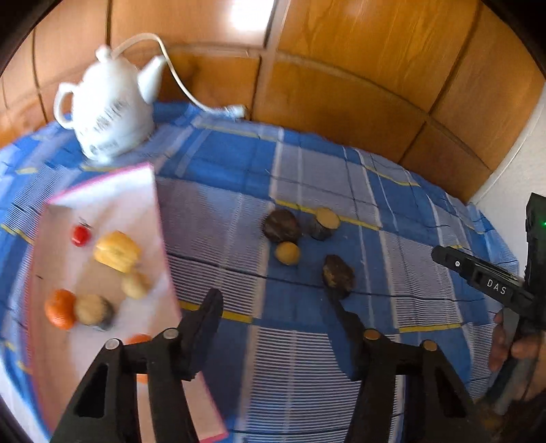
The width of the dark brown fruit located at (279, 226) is 4.2cm.
